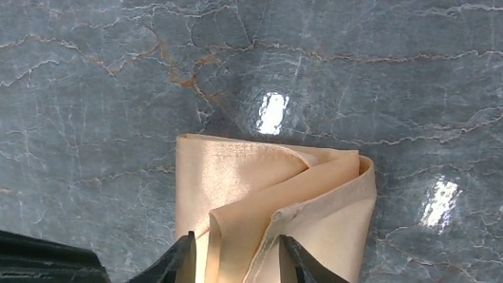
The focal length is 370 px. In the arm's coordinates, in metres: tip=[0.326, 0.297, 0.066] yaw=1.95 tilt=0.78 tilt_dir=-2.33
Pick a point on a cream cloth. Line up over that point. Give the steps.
Cream cloth: at (266, 198)
Where the gripper would land: (237, 245)
Offset right in the image: about 0.010 m
Offset up in the image: about 0.019 m
Image right, in the arm's axes = (cos(yaw), sin(yaw)) = (cos(1.95), sin(1.95)) = (-0.370, 0.929)
Image up, in the arm's axes = (-sin(yaw), cos(yaw)) = (-0.929, -0.370)
Move = offset right * image right + offset up * image up = 0.010 * (-0.370, 0.929) + 0.019 * (-0.929, -0.370) = (-0.021, 0.002) m
New position = tip + move = (0.326, 0.297) + (-0.021, 0.002) = (0.305, 0.299) m
Length of the move = sqrt((-0.021)^2 + 0.002^2) = 0.021 m
Lined up already (within 0.02 m)? 0.021 >= 0.02, so no
